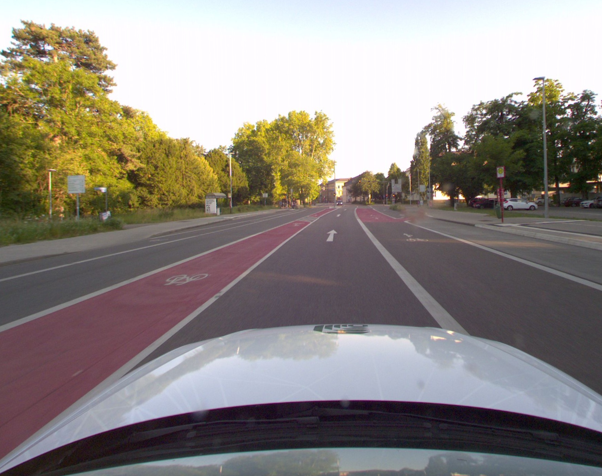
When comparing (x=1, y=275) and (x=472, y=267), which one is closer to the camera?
(x=472, y=267)

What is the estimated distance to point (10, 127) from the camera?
25.5 meters

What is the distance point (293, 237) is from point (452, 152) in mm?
49746

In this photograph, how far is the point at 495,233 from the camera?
13.7 m

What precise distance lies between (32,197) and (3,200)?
2.06 m

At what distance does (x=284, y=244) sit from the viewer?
1178 cm

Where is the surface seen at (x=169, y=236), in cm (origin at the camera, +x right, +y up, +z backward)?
(-678, 15, -1851)

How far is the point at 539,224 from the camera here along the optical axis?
48.6 feet

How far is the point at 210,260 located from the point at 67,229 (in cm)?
1463

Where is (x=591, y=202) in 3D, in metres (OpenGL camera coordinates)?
(36.96, 4.33, -38.22)

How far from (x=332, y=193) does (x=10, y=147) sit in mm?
51303

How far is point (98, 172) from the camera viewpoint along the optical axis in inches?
1421

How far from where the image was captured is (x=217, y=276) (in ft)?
23.1

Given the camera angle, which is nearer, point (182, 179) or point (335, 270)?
point (335, 270)

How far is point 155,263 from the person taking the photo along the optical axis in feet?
30.2

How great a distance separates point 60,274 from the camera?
28.5 ft

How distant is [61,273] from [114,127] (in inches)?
1436

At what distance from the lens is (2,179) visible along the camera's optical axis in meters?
26.4

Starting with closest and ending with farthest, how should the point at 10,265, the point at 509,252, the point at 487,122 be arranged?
the point at 509,252 → the point at 10,265 → the point at 487,122

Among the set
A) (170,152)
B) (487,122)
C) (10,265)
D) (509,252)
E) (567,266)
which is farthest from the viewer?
(170,152)

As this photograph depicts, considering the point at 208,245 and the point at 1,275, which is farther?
the point at 208,245

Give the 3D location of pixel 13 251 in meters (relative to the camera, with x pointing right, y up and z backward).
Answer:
(-10.85, -0.39, -14.21)

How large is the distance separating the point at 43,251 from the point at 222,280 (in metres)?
11.0
